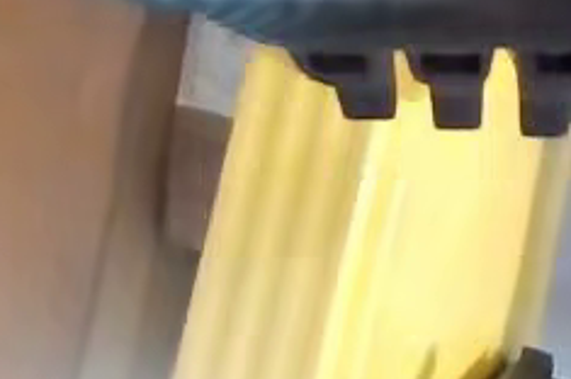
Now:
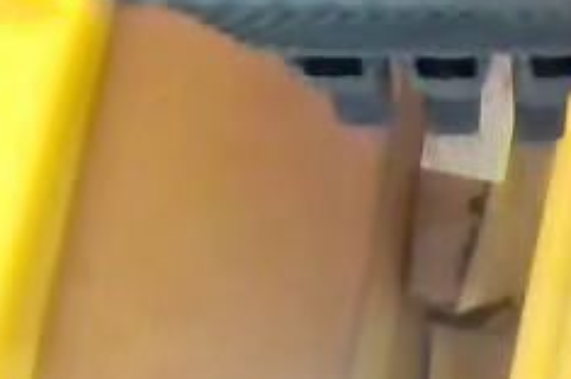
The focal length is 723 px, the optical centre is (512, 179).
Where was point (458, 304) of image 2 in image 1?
hidden
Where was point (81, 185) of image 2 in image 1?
out of view
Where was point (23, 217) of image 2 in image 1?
out of view
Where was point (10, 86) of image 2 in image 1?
out of view
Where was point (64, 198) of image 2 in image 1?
out of view
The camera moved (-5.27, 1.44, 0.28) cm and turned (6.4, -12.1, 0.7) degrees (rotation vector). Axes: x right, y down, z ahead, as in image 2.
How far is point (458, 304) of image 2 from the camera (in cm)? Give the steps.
Match in image 1: hidden, so can't triangulate
Estimated depth ≈ 49.7 cm
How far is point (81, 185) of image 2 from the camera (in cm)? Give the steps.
Match in image 1: out of view, so can't triangulate
Estimated depth ≈ 59.8 cm
